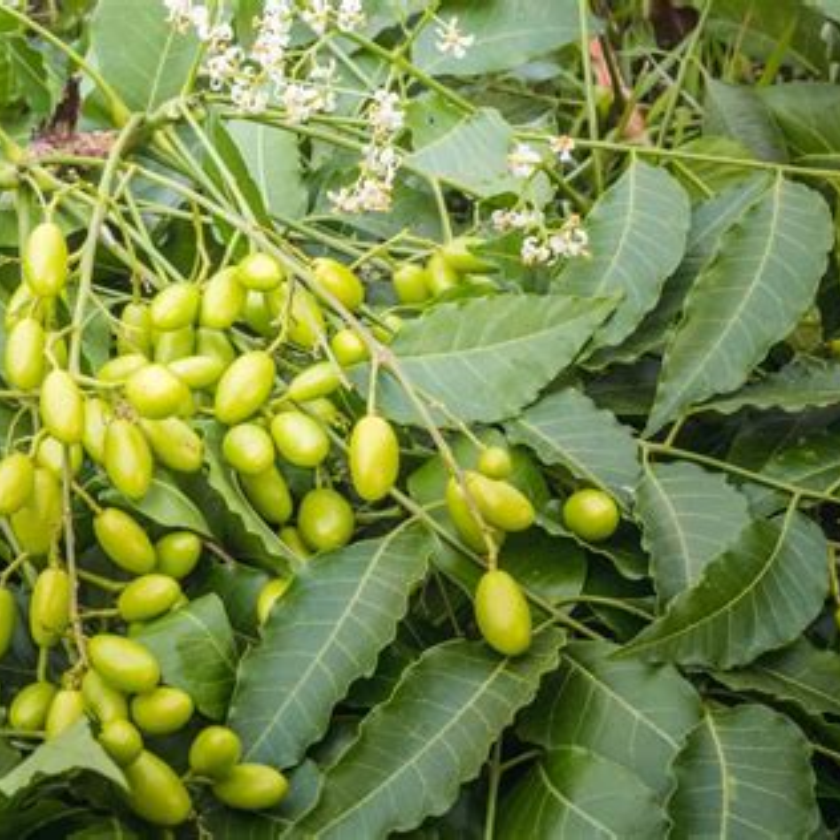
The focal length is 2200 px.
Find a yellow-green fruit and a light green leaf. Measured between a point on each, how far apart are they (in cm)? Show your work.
Yellow-green fruit: pixel (503, 612), depth ≈ 39.6 cm
Light green leaf: pixel (745, 299), depth ≈ 44.8 cm
Difference in the image plane ≈ 7.9 cm
Depth difference = 44.8 − 39.6 = 5.2 cm
Straight-line distance = √(difference in the image plane² + depth difference²) = √(7.9² + 5.2²) = 9.5 cm
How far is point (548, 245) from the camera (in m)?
0.457
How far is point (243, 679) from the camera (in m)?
0.394
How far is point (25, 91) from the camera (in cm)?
50.3
